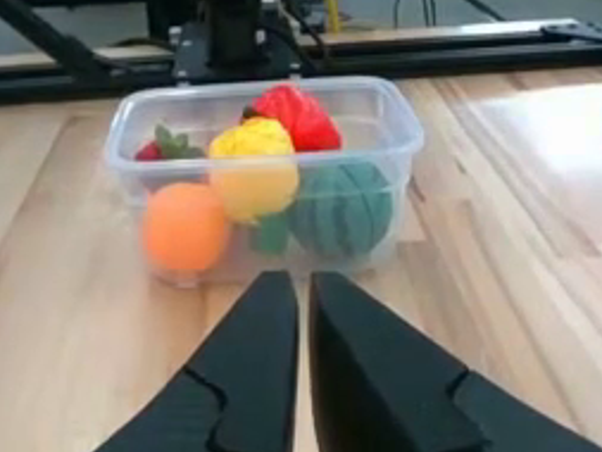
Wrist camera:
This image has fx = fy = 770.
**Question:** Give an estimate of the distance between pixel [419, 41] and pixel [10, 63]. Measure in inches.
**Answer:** 17.9 in

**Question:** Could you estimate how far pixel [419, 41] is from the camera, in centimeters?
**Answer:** 80.9 cm

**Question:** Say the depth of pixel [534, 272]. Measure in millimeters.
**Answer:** 452 mm

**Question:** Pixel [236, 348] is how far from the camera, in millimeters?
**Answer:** 80 mm

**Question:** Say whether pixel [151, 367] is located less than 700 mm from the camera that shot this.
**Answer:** Yep

